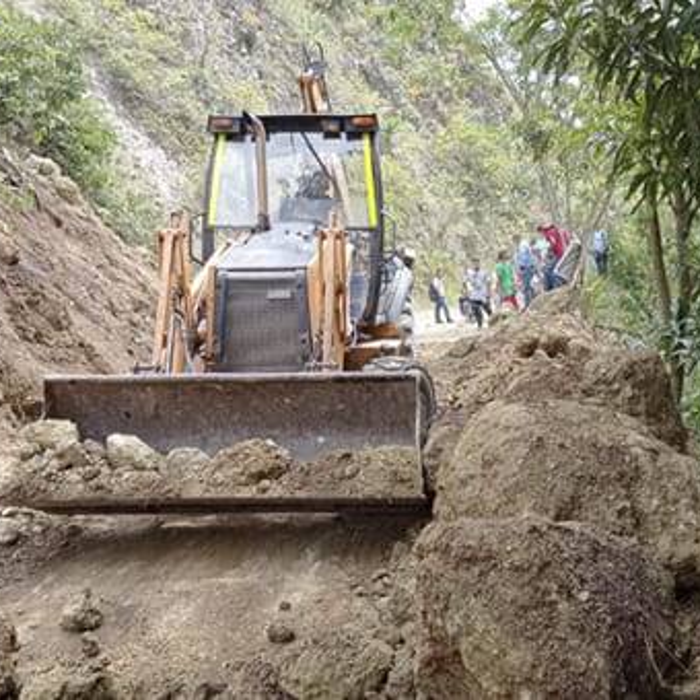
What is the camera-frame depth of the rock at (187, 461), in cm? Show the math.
Edge pixels: (164, 461), (209, 461)
True size across the view ≈ 22.2 cm
Size in the image = 209 − 164 = 45 px
Focal length ≈ 1010 px
Depth = focal length × true size / size in the image = 1010 × 22.2 / 45 = 498.3 cm
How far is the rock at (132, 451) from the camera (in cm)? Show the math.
Edge pixels: (105, 448), (159, 455)
True size across the view ≈ 28.1 cm
Size in the image = √((159 − 105)² + (455 − 448)²) = 54 px
Depth = focal length × true size / size in the image = 1010 × 28.1 / 54 = 525.6 cm
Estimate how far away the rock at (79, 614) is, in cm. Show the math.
Edge pixels: (60, 617), (104, 617)
True size across the view ≈ 17.6 cm
Size in the image = 104 − 60 = 44 px
Depth = focal length × true size / size in the image = 1010 × 17.6 / 44 = 404.0 cm
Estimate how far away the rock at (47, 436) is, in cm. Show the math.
Edge pixels: (22, 436), (79, 433)
True size across the view ≈ 30.4 cm
Size in the image = √((79 − 22)² + (436 − 433)²) = 57 px
Depth = focal length × true size / size in the image = 1010 × 30.4 / 57 = 538.7 cm
